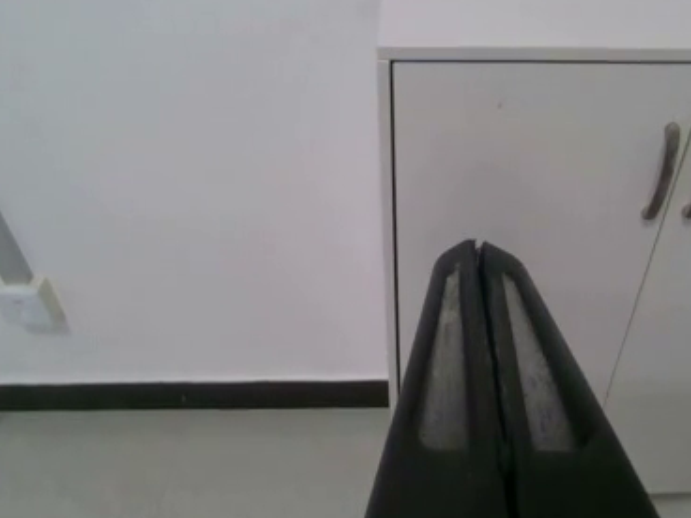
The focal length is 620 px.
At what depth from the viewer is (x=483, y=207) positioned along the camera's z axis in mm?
506

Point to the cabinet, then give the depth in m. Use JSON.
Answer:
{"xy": [583, 226], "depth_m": 0.516}

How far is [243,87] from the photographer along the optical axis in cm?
74.8

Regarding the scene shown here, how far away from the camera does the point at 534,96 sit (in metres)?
0.446

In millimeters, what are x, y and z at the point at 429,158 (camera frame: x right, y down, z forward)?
(66, -78, 478)

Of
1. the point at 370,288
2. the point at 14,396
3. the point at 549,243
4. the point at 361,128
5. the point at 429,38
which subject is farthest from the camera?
the point at 14,396

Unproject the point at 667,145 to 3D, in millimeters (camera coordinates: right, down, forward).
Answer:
(253, -90, 460)

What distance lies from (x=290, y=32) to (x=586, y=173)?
383 millimetres

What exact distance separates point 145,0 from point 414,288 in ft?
1.409

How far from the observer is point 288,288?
93.2 cm

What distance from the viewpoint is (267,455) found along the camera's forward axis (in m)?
1.028

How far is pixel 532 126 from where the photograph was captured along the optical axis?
1.510 ft

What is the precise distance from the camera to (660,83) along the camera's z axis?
0.435m

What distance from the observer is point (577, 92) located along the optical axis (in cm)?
44.2

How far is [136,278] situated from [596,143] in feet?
2.290

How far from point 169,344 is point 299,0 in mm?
583

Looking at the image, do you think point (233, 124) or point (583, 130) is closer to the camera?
point (583, 130)

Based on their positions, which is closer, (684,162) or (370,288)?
(684,162)
